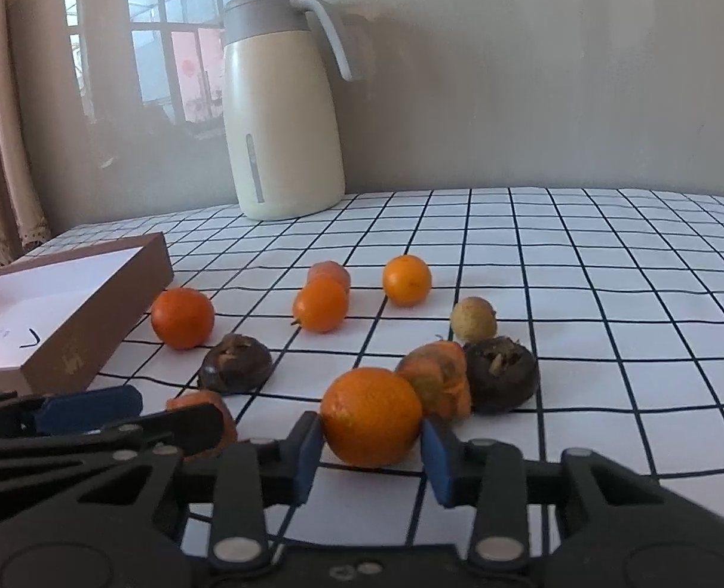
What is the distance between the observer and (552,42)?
44.3cm

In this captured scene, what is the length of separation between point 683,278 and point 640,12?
1.218 ft

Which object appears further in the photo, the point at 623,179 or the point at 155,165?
the point at 155,165

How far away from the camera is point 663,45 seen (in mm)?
396

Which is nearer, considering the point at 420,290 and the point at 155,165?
the point at 420,290

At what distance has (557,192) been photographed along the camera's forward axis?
0.487 m

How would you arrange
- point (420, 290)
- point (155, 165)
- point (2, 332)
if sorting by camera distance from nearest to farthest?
point (420, 290) < point (2, 332) < point (155, 165)

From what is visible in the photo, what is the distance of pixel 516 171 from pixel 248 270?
13.95 inches

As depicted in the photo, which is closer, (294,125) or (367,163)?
(294,125)

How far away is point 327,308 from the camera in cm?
26.5

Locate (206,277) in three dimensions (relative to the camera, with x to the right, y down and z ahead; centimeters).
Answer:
(-14.1, -1.6, 38.9)

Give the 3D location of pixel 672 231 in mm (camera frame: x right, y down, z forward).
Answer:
(302, -66, 356)

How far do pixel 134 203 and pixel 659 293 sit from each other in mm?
763

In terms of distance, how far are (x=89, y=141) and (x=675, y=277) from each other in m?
0.872

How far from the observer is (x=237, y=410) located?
8.56 inches

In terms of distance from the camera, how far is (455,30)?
0.469m

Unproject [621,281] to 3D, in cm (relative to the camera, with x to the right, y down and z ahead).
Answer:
(18.7, -1.1, 28.4)

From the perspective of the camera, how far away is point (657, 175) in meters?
0.474

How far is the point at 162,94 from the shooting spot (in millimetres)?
600

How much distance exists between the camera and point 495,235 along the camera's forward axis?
38.7 cm

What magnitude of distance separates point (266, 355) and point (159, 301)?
0.298 feet

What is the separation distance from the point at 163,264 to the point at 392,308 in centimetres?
22.1

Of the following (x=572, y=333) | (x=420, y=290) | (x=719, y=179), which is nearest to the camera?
(x=572, y=333)
